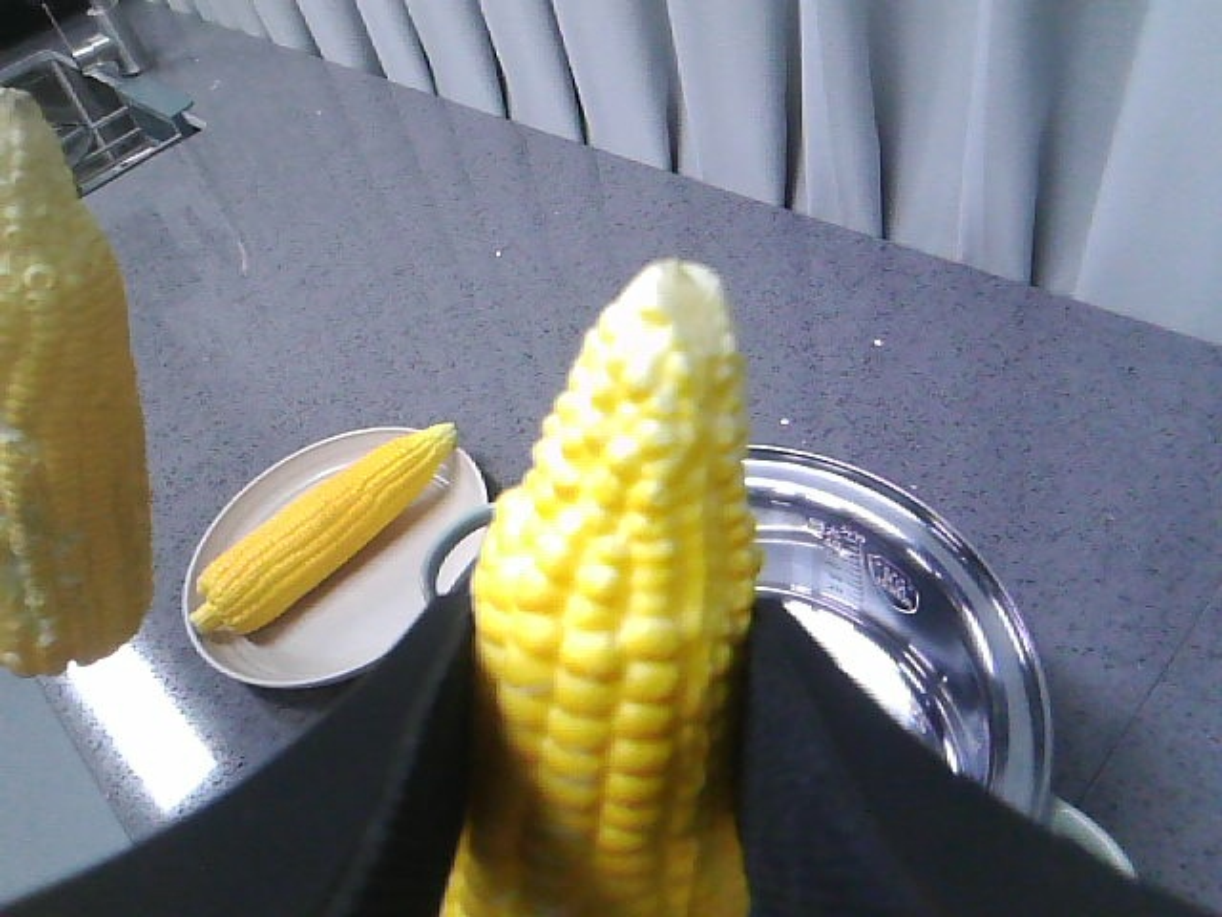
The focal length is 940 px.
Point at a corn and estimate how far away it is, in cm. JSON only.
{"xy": [613, 583], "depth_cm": 9.9}
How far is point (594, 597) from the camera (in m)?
0.100
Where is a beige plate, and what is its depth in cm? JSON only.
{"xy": [340, 629], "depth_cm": 56.7}
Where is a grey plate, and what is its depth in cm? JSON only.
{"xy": [884, 583], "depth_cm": 41.5}
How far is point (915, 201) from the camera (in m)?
0.703
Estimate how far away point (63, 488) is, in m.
0.243
